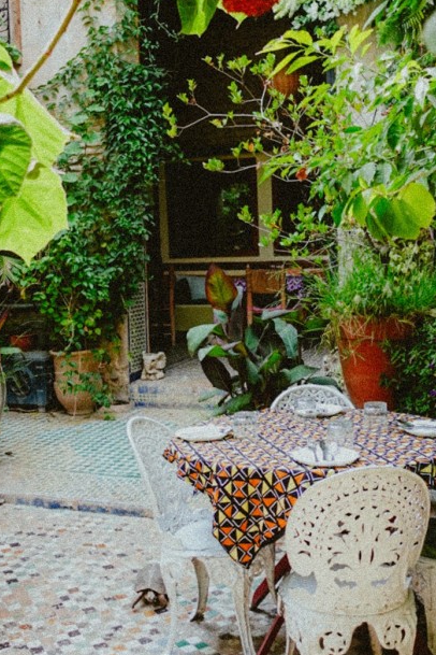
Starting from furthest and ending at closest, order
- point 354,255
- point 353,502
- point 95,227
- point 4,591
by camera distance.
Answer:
point 95,227, point 354,255, point 4,591, point 353,502

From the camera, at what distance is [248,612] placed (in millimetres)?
3009

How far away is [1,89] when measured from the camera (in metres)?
0.43

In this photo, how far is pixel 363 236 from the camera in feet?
17.5

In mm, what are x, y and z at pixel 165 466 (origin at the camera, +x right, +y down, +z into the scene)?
(-242, 644, 3453)

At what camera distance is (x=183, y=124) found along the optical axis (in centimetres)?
878

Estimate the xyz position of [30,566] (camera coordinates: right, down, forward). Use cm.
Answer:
(-99, 126, 395)

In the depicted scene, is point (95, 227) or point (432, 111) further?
point (95, 227)

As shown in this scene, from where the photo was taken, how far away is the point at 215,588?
12.1 feet

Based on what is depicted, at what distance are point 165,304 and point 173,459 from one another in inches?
225

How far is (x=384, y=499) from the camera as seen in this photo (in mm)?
2392

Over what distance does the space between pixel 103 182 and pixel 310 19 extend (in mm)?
2368

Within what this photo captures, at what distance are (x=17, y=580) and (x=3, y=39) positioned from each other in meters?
5.38

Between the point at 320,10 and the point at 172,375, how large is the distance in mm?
3673

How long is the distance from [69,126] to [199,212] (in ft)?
8.43

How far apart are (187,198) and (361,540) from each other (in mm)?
7121

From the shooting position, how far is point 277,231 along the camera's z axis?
486 centimetres

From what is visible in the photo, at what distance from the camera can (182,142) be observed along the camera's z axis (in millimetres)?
9062

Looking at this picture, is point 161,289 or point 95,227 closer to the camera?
point 95,227

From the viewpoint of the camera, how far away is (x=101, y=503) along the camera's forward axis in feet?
15.5

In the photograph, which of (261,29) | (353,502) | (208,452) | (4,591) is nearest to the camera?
(353,502)

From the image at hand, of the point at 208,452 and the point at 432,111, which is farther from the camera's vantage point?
the point at 208,452

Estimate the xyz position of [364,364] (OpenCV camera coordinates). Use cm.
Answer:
(89, 22, 446)
